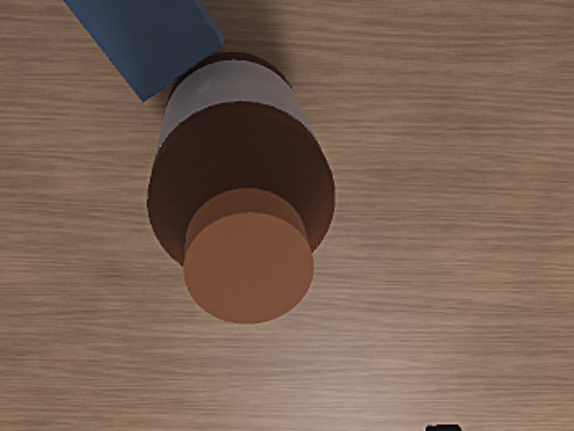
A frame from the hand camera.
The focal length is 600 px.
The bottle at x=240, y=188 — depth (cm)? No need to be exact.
14

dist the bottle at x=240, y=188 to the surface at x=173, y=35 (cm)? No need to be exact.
8

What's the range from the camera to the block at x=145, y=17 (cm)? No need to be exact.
19

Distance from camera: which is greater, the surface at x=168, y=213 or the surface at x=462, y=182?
surface at x=462, y=182

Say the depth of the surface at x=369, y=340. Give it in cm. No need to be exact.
30

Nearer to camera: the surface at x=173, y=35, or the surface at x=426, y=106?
surface at x=173, y=35

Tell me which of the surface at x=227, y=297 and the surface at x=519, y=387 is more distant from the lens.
surface at x=519, y=387

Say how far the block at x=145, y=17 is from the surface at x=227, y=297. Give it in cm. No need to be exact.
10

